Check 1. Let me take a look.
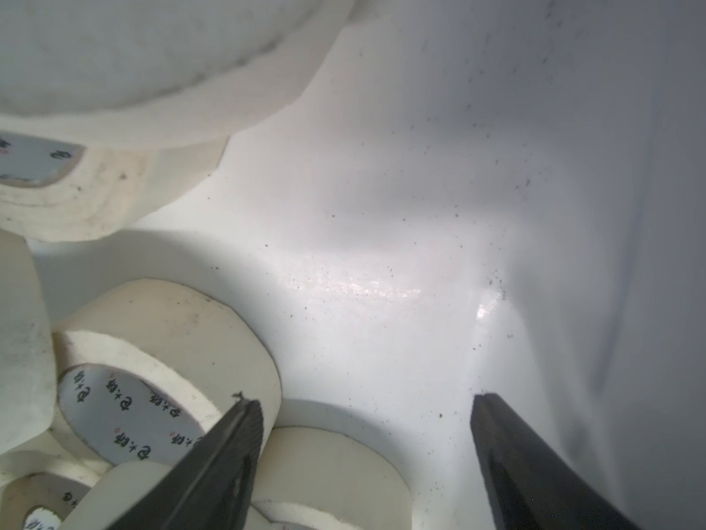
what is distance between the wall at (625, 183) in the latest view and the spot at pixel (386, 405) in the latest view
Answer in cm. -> I'd say 13.0 cm.
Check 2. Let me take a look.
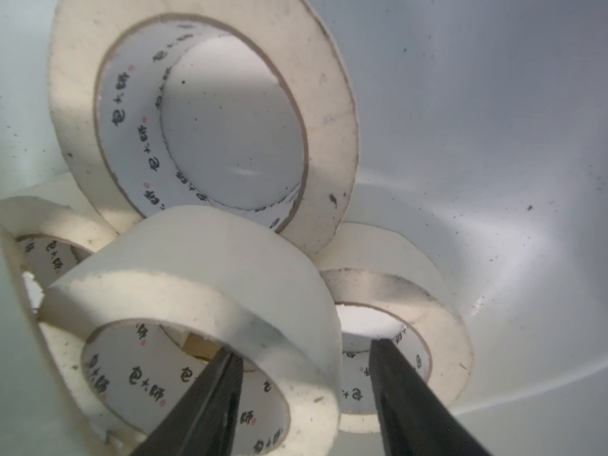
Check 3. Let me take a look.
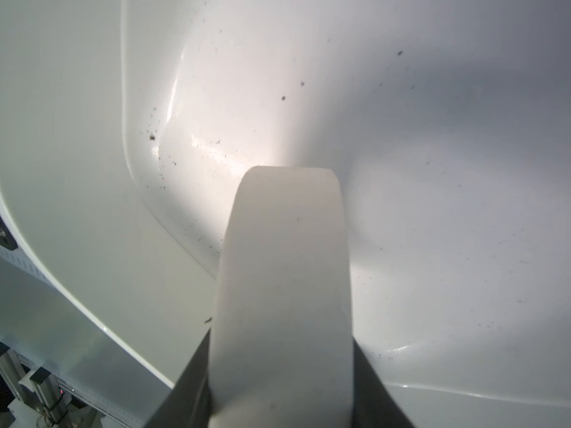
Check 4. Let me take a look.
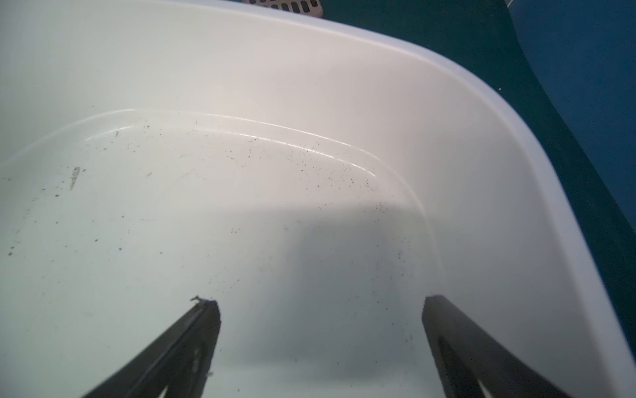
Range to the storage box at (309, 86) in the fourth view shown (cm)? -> It's roughly 14.1 cm from the lens.
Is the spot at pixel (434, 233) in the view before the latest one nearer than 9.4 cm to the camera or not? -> No.
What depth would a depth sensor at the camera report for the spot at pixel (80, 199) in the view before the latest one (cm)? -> 14.4 cm, roughly.
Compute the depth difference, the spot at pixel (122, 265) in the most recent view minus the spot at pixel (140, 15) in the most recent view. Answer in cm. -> The spot at pixel (122, 265) in the most recent view is 2.4 cm farther back.
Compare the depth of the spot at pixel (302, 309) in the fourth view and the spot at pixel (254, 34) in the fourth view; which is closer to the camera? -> That would be the spot at pixel (254, 34) in the fourth view.
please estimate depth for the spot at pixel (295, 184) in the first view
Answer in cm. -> 11.3 cm.
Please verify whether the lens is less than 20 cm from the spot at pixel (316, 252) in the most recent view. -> Yes.
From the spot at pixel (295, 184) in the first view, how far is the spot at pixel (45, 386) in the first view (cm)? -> About 12.7 cm apart.
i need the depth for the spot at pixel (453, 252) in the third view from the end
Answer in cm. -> It's about 13.6 cm away.
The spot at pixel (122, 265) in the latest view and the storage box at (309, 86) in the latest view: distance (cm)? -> I'd say 16.3 cm.
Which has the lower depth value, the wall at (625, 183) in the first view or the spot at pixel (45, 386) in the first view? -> Closer: the wall at (625, 183) in the first view
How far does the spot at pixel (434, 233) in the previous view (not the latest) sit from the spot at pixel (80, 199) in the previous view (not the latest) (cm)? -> 22.7 cm
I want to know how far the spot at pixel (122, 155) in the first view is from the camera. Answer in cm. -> About 8.5 cm from the camera.
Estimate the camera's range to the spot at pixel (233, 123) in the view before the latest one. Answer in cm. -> It's 15.2 cm away.
